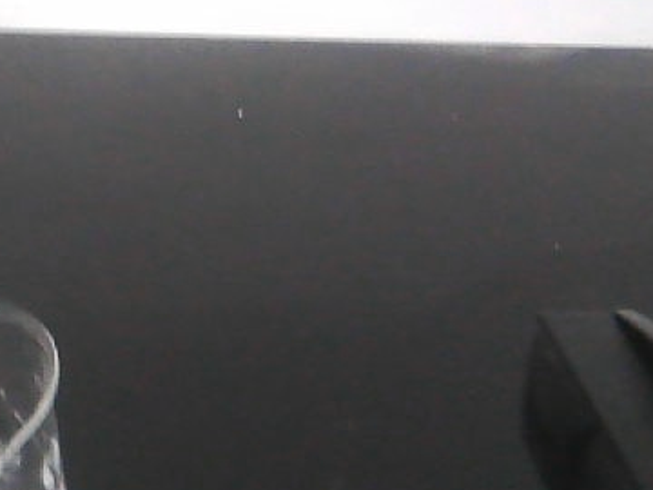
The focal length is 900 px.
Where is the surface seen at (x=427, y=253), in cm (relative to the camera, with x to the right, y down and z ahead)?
(5.8, 0.4, 52.6)

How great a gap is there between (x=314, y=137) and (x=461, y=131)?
0.10 metres

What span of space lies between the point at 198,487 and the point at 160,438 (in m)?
0.03

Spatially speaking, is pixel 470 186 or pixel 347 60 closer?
pixel 470 186

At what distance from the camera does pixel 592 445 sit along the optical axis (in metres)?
0.10

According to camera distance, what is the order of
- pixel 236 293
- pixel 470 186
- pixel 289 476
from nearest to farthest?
pixel 289 476, pixel 236 293, pixel 470 186

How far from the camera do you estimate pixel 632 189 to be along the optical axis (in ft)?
1.95

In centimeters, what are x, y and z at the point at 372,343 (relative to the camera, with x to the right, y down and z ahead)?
(2.3, 5.0, 46.6)

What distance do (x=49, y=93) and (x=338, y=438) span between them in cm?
36.5

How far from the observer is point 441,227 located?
0.55 metres

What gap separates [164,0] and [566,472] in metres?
0.67

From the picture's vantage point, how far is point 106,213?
1.761 ft

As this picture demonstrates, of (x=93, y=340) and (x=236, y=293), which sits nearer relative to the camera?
(x=93, y=340)

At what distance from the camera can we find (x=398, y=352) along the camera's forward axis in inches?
18.24

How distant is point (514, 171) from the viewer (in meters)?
0.60

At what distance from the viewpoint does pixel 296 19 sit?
0.73 metres

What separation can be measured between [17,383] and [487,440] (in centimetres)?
21.5

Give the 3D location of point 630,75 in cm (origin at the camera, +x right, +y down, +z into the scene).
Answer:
(23.9, -13.5, 71.9)

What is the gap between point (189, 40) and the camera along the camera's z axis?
72.5cm

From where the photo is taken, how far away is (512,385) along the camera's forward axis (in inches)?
17.79

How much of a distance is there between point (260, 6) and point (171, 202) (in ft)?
0.81

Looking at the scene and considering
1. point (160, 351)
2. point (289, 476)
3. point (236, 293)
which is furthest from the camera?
point (236, 293)

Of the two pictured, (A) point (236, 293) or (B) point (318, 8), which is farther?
(B) point (318, 8)
